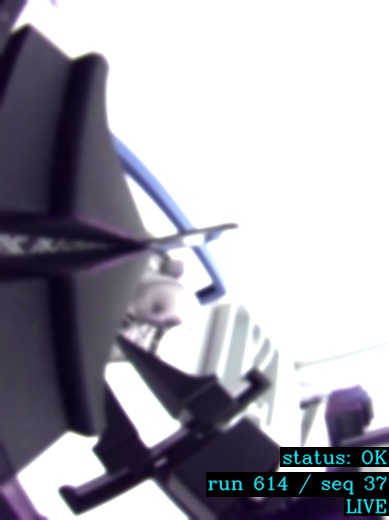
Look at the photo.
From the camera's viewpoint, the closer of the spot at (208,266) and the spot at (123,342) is the spot at (123,342).
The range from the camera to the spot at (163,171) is 64.6 centimeters.
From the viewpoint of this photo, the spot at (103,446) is 11.6 centimeters away.
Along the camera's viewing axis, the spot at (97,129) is 4.6 centimeters out.
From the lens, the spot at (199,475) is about 7.8 centimeters away.
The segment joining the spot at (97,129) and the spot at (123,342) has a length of 16.7 centimeters.
